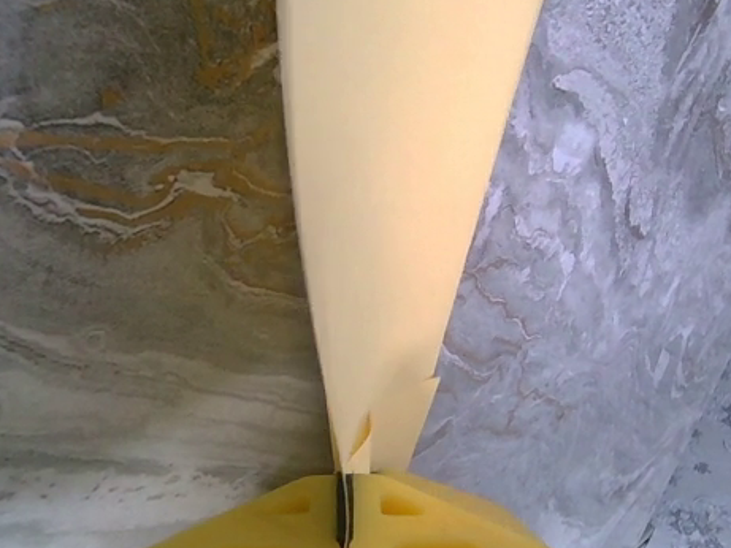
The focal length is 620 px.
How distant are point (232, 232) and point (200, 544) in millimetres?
48

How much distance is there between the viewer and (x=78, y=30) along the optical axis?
71 millimetres

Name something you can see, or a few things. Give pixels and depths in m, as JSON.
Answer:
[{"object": "folded paper", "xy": [398, 135], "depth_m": 0.117}]

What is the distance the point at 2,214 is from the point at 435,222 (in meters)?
0.087

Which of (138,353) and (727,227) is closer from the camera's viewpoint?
(138,353)

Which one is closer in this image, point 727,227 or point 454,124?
point 454,124

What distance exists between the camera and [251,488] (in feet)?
0.421

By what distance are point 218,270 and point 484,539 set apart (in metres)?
0.056

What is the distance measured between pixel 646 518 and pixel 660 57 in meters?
0.489

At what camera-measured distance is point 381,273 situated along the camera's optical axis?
0.420 feet

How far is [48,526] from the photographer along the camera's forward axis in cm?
9.4

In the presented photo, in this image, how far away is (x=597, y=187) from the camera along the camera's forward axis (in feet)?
0.650

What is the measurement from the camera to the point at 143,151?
0.083 m

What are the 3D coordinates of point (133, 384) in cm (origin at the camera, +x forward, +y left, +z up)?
(9.6, 3.7, -1.7)

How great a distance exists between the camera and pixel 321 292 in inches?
4.61

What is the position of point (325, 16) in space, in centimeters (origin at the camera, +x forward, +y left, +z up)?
(9.6, 0.6, 4.0)

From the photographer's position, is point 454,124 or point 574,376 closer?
point 454,124

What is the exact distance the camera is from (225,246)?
0.099m
